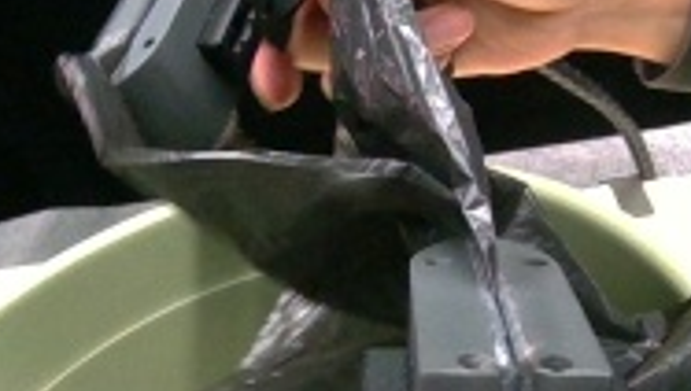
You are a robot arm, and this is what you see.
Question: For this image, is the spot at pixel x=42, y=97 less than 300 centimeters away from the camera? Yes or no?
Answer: Yes

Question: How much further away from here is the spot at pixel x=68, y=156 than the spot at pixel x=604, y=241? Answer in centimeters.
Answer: 143.1 centimeters

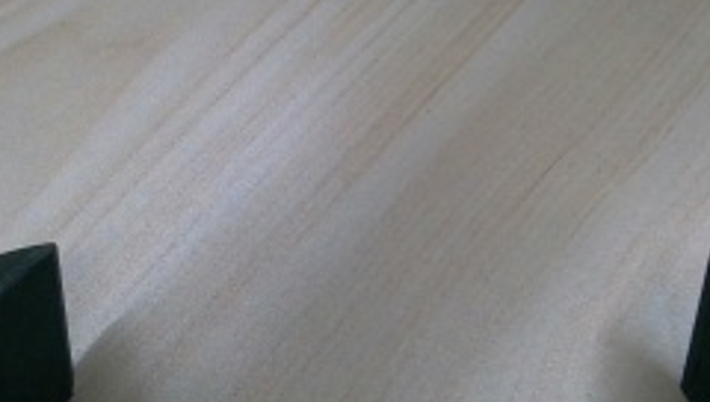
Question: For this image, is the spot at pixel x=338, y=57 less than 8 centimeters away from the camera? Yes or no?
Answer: No

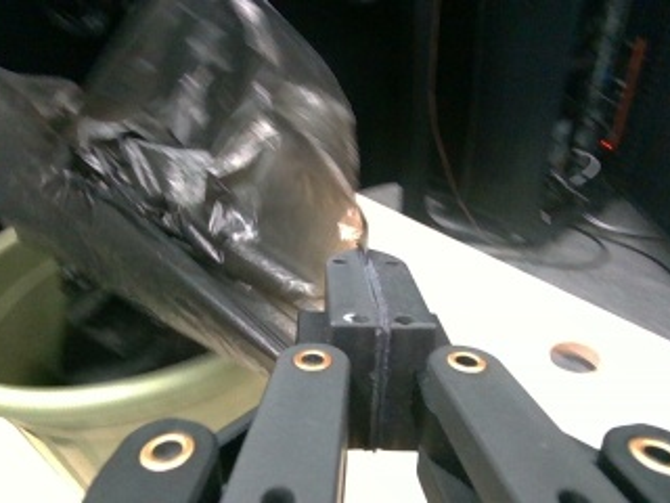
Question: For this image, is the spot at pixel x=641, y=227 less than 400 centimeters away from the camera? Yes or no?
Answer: Yes

